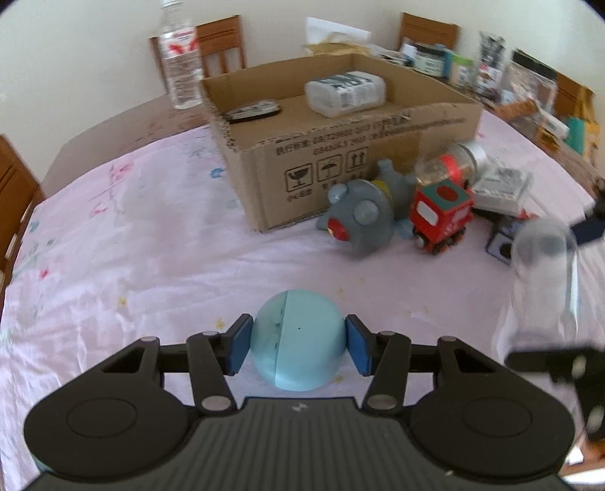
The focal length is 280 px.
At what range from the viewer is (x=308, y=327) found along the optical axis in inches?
5.33

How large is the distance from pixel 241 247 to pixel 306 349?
10.7cm

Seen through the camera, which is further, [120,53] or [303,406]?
[120,53]

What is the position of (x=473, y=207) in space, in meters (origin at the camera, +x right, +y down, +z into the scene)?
(0.160, -0.043, 0.221)

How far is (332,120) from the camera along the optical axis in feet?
1.03

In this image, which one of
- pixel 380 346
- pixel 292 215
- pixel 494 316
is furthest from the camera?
pixel 292 215

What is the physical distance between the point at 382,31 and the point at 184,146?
1538mm

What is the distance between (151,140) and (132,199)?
0.515 feet

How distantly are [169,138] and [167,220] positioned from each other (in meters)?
0.17

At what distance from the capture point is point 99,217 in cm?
24.7

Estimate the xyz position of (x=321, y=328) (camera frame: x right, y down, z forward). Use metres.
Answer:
(0.011, 0.037, 0.136)

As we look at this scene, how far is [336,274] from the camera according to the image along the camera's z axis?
0.19 metres

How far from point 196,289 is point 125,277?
6.7 cm

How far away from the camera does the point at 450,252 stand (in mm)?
198

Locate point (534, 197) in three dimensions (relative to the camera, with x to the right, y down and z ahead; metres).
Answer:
(0.274, -0.066, 0.237)

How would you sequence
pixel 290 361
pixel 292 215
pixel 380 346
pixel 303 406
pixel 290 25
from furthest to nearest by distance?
1. pixel 290 25
2. pixel 292 215
3. pixel 290 361
4. pixel 380 346
5. pixel 303 406

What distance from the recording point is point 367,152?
20.0 cm

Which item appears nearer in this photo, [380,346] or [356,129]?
[380,346]

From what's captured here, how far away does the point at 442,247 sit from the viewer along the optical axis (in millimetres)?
189

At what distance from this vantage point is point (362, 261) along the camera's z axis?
0.649ft

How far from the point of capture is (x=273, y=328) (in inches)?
5.39

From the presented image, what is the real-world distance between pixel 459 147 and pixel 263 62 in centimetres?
124.4

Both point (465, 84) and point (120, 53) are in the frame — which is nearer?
point (465, 84)
